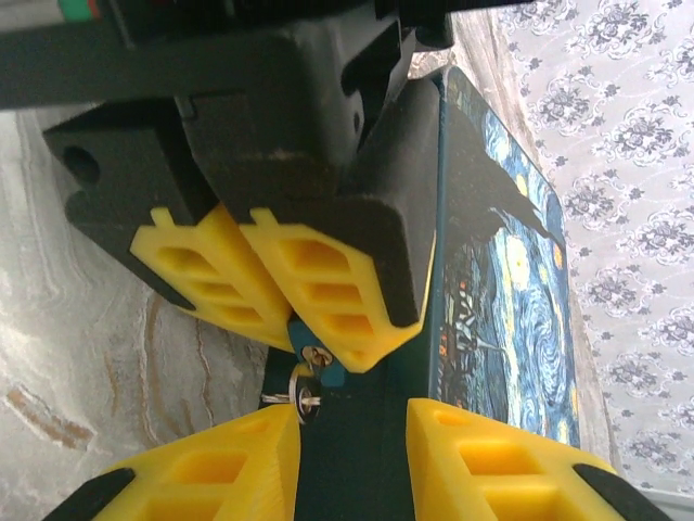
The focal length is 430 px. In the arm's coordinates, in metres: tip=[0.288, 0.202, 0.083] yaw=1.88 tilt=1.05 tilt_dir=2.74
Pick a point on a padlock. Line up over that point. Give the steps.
Padlock: pixel (307, 396)
Spot straight below the gripper: (193, 411)
Error right in the image ≈ 0.002 m
Error up in the image ≈ 0.006 m
Image right, in the arm's axes = (cos(yaw), sin(yaw)) = (cos(1.88), sin(1.88)) = (-0.304, 0.953)
Image up, in the arm's axes = (-sin(yaw), cos(yaw)) = (-0.953, -0.304)
Move = error right × image right + error up × image up = 0.002 × (-0.304, 0.953) + 0.006 × (-0.953, -0.304) = (-0.006, 0.000) m
New position = tip + move = (0.288, 0.202) + (-0.006, 0.000) = (0.282, 0.202) m
Distance to move = √((-0.006)² + 0.000²) = 0.006 m
Lined up before moving (within 0.02 m)? 0.006 < 0.02, so yes
